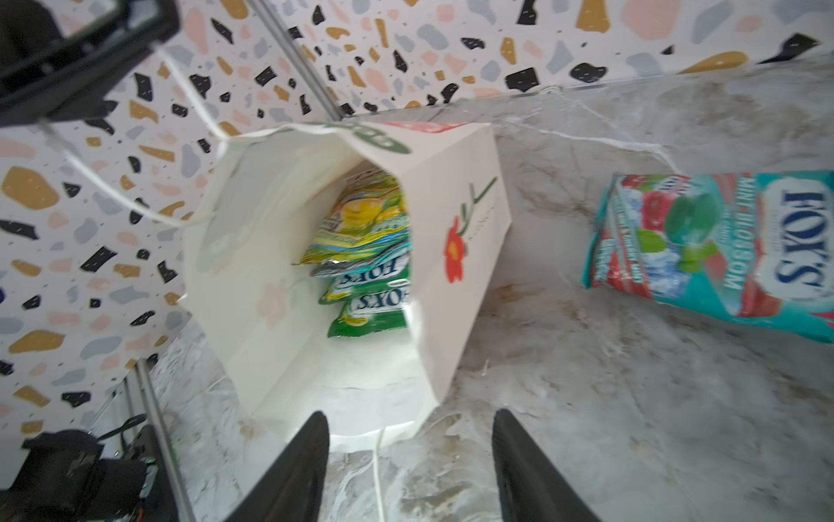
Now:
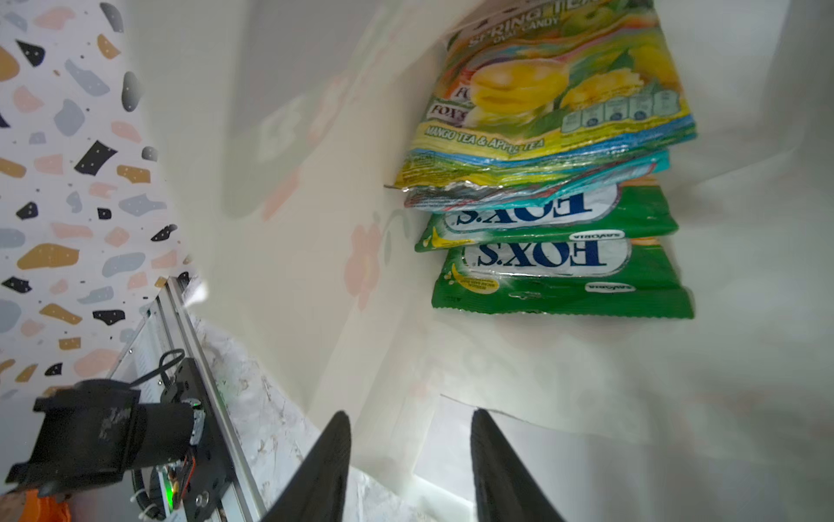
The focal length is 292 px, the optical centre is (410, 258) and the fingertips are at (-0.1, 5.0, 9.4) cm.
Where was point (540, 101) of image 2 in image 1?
[370, 218]
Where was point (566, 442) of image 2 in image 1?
[380, 394]
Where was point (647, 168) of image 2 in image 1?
[407, 248]
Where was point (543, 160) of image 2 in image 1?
[364, 246]
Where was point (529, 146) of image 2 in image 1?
[359, 240]
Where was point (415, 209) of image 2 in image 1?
[316, 277]
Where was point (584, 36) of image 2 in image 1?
[390, 188]
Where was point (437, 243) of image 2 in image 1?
[329, 296]
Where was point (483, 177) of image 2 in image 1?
[340, 256]
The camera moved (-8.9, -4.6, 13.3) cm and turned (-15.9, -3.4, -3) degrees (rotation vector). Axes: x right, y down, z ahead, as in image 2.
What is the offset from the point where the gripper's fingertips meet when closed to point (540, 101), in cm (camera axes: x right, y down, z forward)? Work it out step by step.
In image 1: (370, 218)
Lens distortion: small
With the camera's turn undone = (370, 218) rotated by (15.9, 3.4, 3) degrees = (390, 129)
Disparity in x = 390 − 540 = -150 px
Pixels from centre = 390 − 410 = -20 px
Depth = (focal length × move right − pixels from centre × move ahead) / disparity = (292 × (-8.9) − (-20) × 13.3) / (-150) = (-2598.8 − (-266)) / (-150) = -2332.8 / (-150) = 15.6 cm
Right of the camera ≈ 6.9 cm
Down from the camera ≈ -8.0 cm
From the fingertips = (right, down, depth) − fingertips = (6.9, -8.0, 15.6) − (-0.1, 5.0, 9.4) = (7.0, -13.0, 6.2) cm
Between the fingers? no
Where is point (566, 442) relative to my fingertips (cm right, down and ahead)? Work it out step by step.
In image 1: (380, 394)
Lens distortion: small
With the camera's turn undone = (380, 394) rotated by (15.9, 3.4, 3) degrees = (395, 303)
Disparity in x = 395 − 566 = -171 px
Pixels from centre = 395 − 410 = -15 px
Depth = (focal length × move right − pixels from centre × move ahead) / disparity = (292 × (-8.9) − (-15) × 13.3) / (-171) = (-2598.8 − (-199.5)) / (-171) = -2399.3 / (-171) = 14.0 cm
Right of the camera ≈ 7.5 cm
Down from the camera ≈ 8.2 cm
From the fingertips = (right, down, depth) − fingertips = (7.5, 8.2, 14.0) − (-0.1, 5.0, 9.4) = (7.6, 3.2, 4.6) cm
Between the fingers? no
